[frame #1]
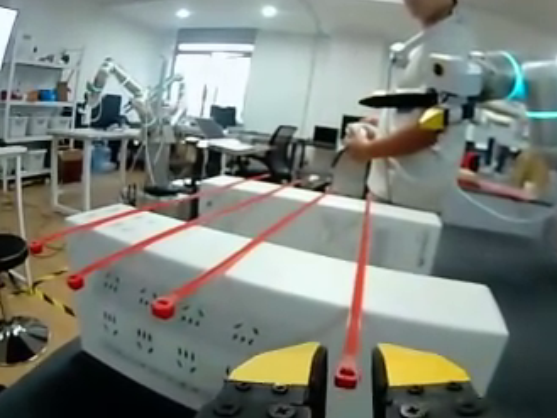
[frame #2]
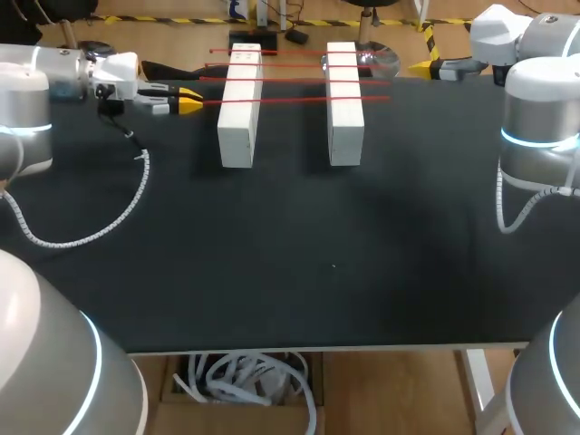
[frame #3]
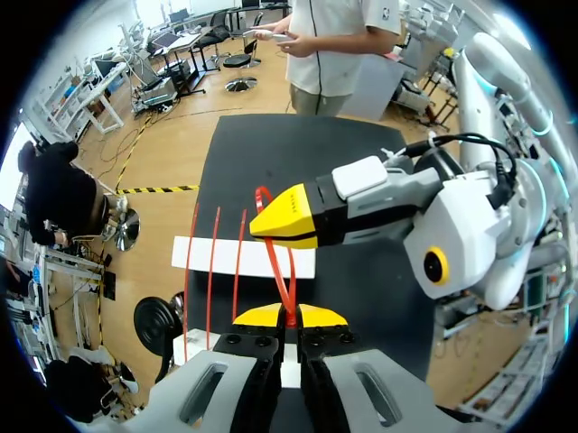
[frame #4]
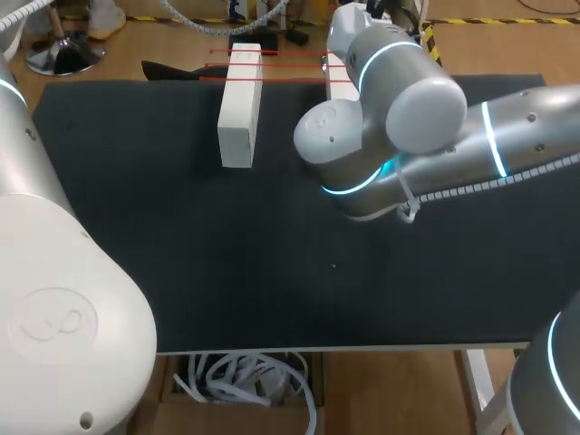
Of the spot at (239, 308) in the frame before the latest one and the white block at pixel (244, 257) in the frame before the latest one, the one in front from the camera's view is the white block at pixel (244, 257) in the frame before the latest one.
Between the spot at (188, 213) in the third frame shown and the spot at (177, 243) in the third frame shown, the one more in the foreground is the spot at (177, 243) in the third frame shown.
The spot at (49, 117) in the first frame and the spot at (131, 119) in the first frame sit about one hundred fifty-three centimetres from each other.
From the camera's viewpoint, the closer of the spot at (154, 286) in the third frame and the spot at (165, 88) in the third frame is the spot at (154, 286) in the third frame.
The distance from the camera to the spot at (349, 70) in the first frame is four hundred eighty-one centimetres.
